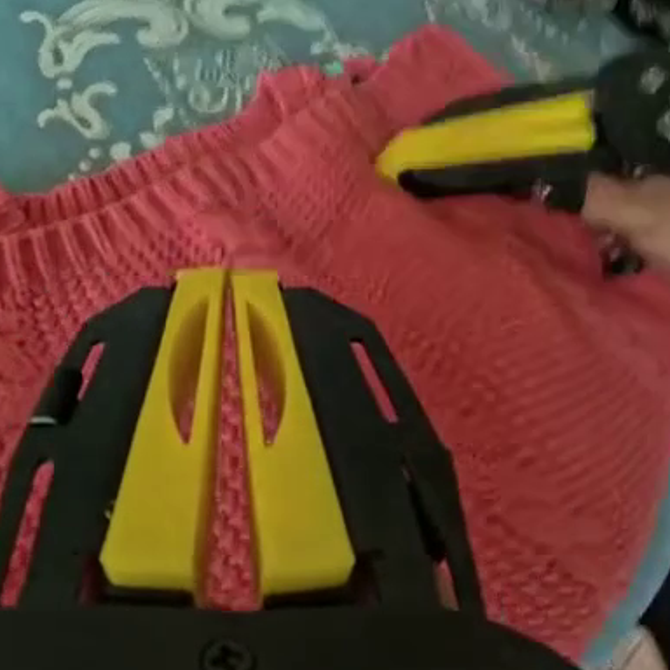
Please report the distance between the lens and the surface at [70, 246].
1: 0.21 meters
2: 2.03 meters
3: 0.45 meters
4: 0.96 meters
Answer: 1
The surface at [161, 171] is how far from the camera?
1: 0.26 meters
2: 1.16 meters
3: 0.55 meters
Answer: 1
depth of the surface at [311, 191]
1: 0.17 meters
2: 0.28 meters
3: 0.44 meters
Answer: 2
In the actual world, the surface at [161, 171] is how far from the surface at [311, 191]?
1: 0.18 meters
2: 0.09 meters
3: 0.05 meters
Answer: 2
